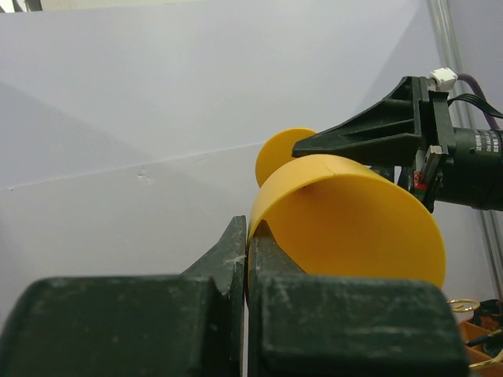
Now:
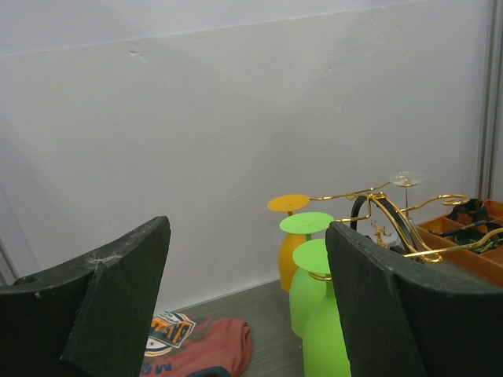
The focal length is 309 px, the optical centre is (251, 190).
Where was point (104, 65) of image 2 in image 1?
[114, 187]
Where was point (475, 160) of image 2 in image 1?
[483, 257]
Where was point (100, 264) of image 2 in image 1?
on the gripper
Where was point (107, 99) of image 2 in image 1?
[113, 217]
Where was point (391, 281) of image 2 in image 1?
on the gripper
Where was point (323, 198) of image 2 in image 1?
hidden
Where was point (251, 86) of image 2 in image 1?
[249, 199]
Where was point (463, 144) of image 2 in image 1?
[466, 242]
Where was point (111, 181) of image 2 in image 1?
hidden
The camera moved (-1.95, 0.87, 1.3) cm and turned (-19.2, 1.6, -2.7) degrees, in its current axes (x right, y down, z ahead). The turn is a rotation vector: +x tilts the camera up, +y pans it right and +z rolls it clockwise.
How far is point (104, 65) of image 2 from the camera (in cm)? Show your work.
In image 1: (114, 187)
Lens distortion: small
With the camera's turn undone = (114, 187) rotated by (19.2, -1.6, 2.7) degrees = (97, 71)
Parallax in x = 97 - 104 = -7 px, too small to triangulate
Depth ~ 57.0 cm
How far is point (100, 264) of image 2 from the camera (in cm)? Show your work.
In image 1: it moves with the camera, so can't triangulate
Depth ~ 8.7 cm
